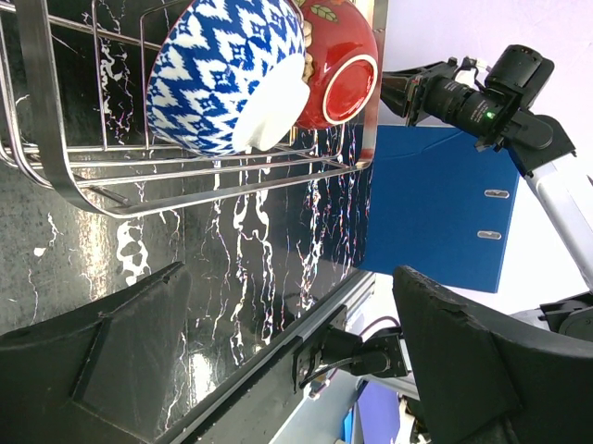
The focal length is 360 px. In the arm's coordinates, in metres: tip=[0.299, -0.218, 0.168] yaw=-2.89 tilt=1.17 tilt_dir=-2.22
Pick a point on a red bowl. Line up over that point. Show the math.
Red bowl: at (343, 48)
Spot straight below the gripper: (70, 222)
Error right in the picture ≈ 0.144 m
Error up in the picture ≈ 0.116 m
Picture right, in the arm's axes = (cos(yaw), sin(yaw)) = (cos(-2.89), sin(-2.89)) = (-0.969, -0.249)
Picture up, in the arm's axes = (-sin(yaw), cos(yaw)) = (0.249, -0.969)
Move = error right · picture right + error up · picture up = 0.144 · (-0.969, -0.249) + 0.116 · (0.249, -0.969) = (-0.111, -0.148) m
Target = tip + move = (0.299, -0.218) + (-0.111, -0.148) = (0.188, -0.366) m
Length of the move = √((-0.111)² + (-0.148)²) = 0.185 m
Lined up to begin with (within 0.02 m)? 0.185 ≥ 0.02, so no
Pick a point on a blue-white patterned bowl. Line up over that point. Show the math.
Blue-white patterned bowl: at (227, 92)
Spot straight below the gripper: (70, 222)
Error right in the picture ≈ 0.031 m
Error up in the picture ≈ 0.075 m
Picture right, in the arm's axes = (cos(yaw), sin(yaw)) = (cos(-2.89), sin(-2.89)) = (-0.969, -0.249)
Picture up, in the arm's axes = (-sin(yaw), cos(yaw)) = (0.249, -0.969)
Move = error right · picture right + error up · picture up = 0.031 · (-0.969, -0.249) + 0.075 · (0.249, -0.969) = (-0.011, -0.080) m
Target = tip + move = (0.299, -0.218) + (-0.011, -0.080) = (0.288, -0.298) m
Length of the move = √((-0.011)² + (-0.080)²) = 0.081 m
Lined up to begin with (within 0.02 m)? 0.081 ≥ 0.02, so no
